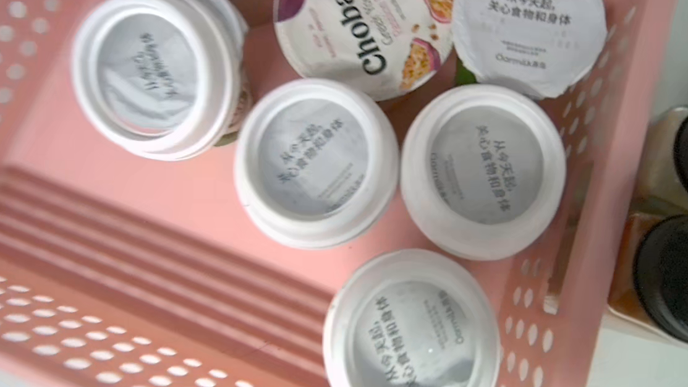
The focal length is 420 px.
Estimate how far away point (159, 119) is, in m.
0.181
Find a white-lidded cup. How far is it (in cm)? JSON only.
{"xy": [410, 347], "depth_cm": 16.4}
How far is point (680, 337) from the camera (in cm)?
14.8
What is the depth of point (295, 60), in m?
0.204
